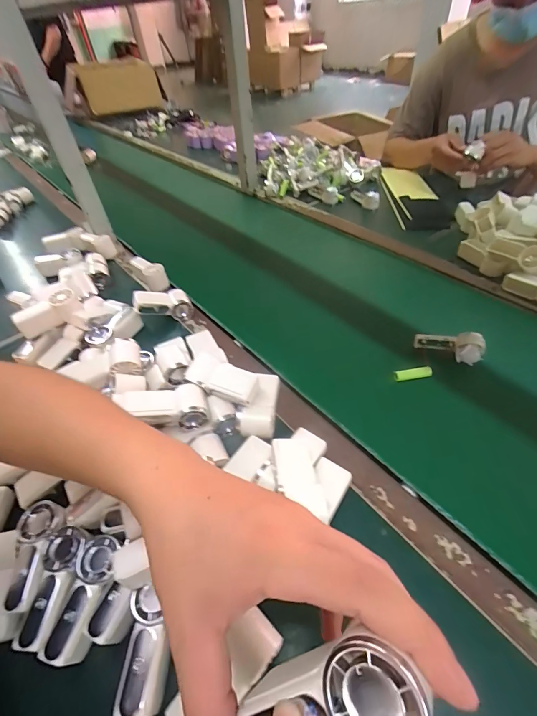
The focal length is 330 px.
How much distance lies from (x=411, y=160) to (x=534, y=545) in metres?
0.947

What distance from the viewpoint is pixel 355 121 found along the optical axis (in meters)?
2.388

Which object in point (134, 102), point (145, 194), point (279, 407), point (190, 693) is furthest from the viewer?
point (134, 102)

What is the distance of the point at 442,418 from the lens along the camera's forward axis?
0.568 m

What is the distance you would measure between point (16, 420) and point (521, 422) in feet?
2.101

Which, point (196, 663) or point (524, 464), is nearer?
point (196, 663)

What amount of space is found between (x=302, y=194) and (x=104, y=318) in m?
0.614

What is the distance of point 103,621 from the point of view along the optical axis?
282 millimetres

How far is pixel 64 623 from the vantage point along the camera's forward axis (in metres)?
0.282

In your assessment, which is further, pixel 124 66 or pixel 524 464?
pixel 124 66

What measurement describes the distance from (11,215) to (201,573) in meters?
1.093

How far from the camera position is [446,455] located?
570 millimetres

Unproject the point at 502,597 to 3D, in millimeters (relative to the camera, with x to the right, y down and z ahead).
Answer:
(209, 214, 297)

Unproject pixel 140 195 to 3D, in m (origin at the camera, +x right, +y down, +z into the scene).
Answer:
(-0.396, -0.500, 1.024)

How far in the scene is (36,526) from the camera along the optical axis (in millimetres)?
335

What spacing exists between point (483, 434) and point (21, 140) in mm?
1778

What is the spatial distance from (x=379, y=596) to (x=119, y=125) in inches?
67.75

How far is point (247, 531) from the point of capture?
0.173m

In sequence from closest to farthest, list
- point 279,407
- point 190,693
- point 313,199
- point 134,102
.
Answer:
point 190,693, point 279,407, point 313,199, point 134,102

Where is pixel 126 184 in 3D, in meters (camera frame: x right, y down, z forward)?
(-0.462, -0.564, 1.080)

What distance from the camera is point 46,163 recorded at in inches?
48.52

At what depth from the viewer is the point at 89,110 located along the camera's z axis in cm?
152.6
